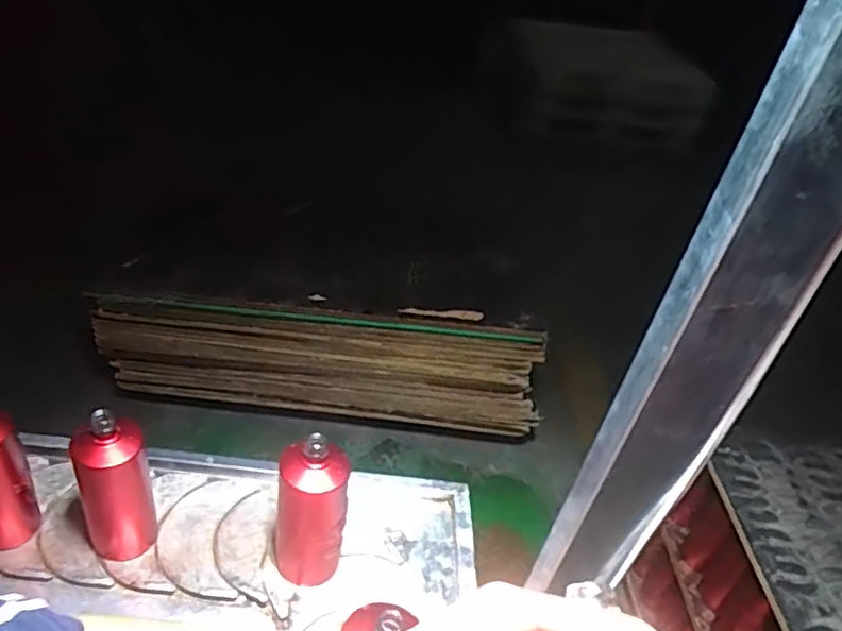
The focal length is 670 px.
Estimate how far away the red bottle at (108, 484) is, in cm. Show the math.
Opposite edges: (99, 407), (128, 560)
True size ≈ 19.4 cm
Apparent size = √((128 - 99)² + (560 - 407)²) = 156 px
Depth = focal length · true size / apparent size = 670 · 19.4 / 156 = 83.3 cm
